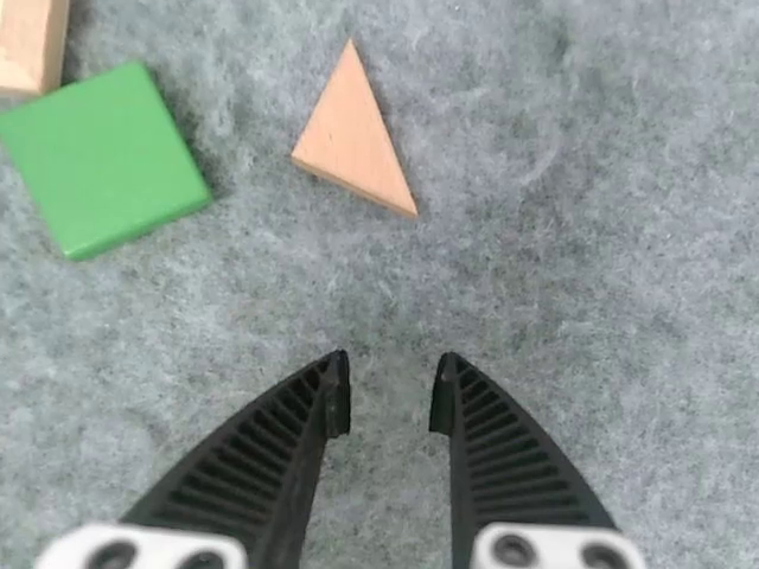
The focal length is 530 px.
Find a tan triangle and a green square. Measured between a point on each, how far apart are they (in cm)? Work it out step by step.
Tan triangle: pixel (344, 147), depth ≈ 13.4 cm
Green square: pixel (99, 151), depth ≈ 12.1 cm
Difference across the image ≈ 5.4 cm
Depth difference = 13.4 - 12.1 = 1.3 cm
Straight-line distance = √(difference across the image² + depth difference²) = √(5.4² + 1.3²) = 5.6 cm
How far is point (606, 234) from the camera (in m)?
0.157
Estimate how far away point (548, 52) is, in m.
0.152
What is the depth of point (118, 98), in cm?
12.2
